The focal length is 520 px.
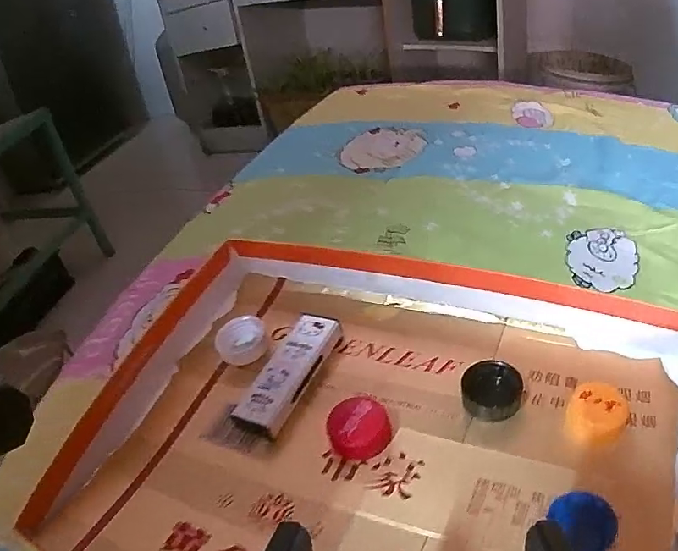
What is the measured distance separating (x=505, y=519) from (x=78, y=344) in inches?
52.64

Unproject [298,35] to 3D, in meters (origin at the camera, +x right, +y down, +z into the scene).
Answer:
(-0.179, -0.908, 1.802)

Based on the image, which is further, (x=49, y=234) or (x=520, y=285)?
(x=49, y=234)

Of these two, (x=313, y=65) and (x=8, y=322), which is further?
(x=313, y=65)

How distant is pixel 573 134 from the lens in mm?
471

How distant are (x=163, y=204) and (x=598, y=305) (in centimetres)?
176.1

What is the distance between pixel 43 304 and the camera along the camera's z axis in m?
1.448

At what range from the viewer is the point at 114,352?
1.127ft

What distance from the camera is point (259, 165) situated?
1.768 ft

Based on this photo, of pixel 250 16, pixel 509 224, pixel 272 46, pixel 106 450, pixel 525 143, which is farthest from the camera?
pixel 272 46

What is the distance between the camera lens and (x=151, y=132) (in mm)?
2537

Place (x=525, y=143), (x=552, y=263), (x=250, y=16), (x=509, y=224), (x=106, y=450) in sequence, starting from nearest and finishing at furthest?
(x=106, y=450) → (x=552, y=263) → (x=509, y=224) → (x=525, y=143) → (x=250, y=16)

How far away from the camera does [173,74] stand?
199.7cm

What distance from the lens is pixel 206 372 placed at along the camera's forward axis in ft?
0.987

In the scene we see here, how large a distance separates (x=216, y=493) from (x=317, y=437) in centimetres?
5.8

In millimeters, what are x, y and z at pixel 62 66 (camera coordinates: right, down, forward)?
(-1420, -1135, 2236)

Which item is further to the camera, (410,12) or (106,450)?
(410,12)

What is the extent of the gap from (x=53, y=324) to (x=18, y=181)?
1.433 meters

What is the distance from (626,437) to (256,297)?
0.791ft

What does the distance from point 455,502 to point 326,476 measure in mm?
62

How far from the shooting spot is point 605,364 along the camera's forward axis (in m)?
0.243

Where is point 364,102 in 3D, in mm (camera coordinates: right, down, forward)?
(25, -218, 629)

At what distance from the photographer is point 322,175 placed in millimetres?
480
